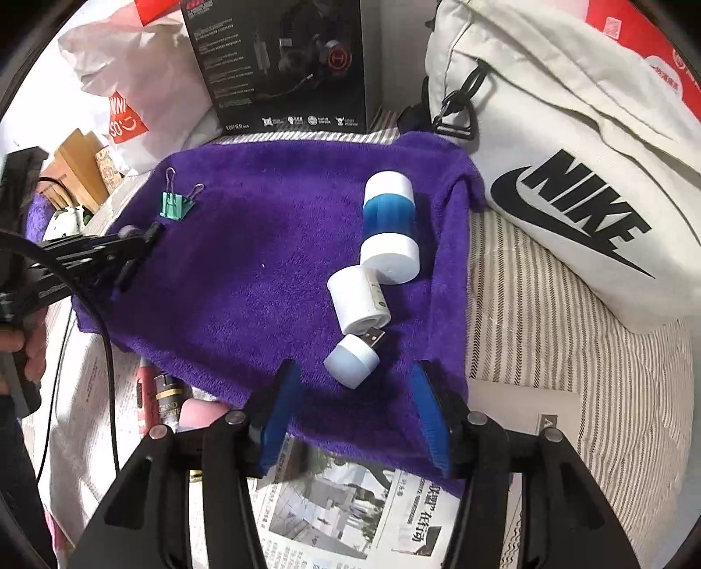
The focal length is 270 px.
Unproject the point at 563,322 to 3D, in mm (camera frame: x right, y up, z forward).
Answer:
(156, -18, 158)

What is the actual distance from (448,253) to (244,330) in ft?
0.455

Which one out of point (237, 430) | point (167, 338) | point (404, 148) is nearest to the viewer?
point (237, 430)

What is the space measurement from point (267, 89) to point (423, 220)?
0.810 ft

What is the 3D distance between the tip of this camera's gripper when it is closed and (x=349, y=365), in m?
0.006

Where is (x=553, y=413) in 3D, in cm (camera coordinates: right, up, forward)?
(12.2, -7.2, 12.2)

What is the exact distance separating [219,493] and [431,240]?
184 mm

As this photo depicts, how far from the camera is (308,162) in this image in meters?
0.218

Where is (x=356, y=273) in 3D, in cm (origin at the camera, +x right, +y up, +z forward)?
(0.0, 1.4, 14.7)

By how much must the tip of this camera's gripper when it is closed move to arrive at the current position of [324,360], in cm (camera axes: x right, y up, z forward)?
(-1.8, 0.3, 1.2)

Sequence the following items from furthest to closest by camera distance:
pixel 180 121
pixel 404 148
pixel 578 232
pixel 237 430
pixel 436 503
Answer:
pixel 180 121 > pixel 404 148 > pixel 578 232 > pixel 436 503 > pixel 237 430

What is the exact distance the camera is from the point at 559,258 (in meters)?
0.173

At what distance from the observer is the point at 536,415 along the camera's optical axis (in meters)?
0.125

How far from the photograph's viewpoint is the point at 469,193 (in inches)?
7.18

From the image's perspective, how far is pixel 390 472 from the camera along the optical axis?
0.413 ft

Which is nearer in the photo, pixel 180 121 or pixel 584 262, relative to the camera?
pixel 584 262

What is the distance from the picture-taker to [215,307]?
17.6cm

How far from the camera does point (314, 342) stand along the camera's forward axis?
160 mm

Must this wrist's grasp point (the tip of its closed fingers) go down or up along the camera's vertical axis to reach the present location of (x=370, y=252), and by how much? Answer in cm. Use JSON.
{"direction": "up", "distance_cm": 6.2}

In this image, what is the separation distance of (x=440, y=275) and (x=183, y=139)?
38.2cm

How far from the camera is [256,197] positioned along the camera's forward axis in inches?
8.85

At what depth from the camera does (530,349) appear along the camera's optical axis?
15.2cm

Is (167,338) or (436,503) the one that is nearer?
(436,503)

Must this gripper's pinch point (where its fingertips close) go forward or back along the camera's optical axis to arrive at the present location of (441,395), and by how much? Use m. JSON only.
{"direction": "back", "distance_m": 0.043}

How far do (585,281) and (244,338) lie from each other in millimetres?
264

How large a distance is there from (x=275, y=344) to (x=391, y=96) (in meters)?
0.346

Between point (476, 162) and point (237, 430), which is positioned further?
point (476, 162)
